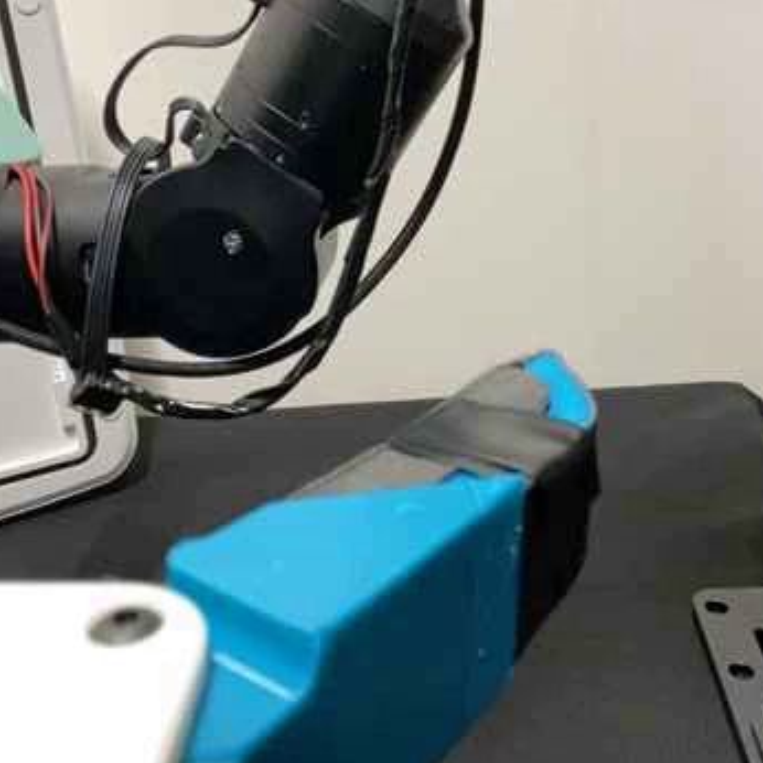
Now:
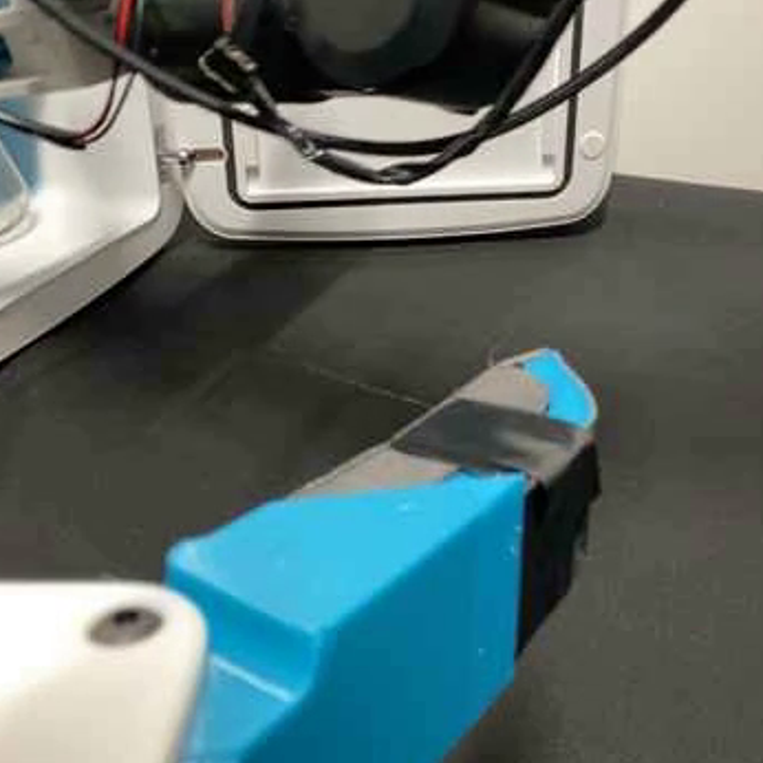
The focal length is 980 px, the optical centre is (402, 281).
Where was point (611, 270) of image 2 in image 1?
[140, 524]
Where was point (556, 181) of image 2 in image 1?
[83, 447]
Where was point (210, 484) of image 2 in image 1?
out of view
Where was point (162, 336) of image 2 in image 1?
out of view
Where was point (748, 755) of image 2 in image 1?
out of view
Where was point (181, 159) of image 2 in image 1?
out of view
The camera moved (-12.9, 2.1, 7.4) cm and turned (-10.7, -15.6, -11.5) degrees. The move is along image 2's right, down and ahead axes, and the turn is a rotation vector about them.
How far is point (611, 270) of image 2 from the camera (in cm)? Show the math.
Same point in image 1: (140, 524)
Lens distortion: small
Corrected for the turn = (140, 524) rotated by (10.7, 15.6, 11.5) degrees = (392, 304)
Disparity in x = 392 - 611 = -219 px
Pixels from centre = 392 - 402 = -10 px
Depth = (focal length * move right - pixels from centre * move ahead) / disparity = (980 * (-12.9) - (-10) * 7.4) / (-219) = (-12642 - (-74)) / (-219) = -12568 / (-219) = 57.4 cm
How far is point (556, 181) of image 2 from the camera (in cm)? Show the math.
Same point in image 1: (83, 447)
Lens distortion: small
Corrected for the turn = (83, 447) rotated by (10.7, 15.6, 11.5) degrees = (354, 222)
Disparity in x = 354 - 556 = -202 px
Pixels from centre = 354 - 402 = -48 px
Depth = (focal length * move right - pixels from centre * move ahead) / disparity = (980 * (-12.9) - (-48) * 7.4) / (-202) = (-12642 - (-355.2)) / (-202) = -12286.8 / (-202) = 60.8 cm
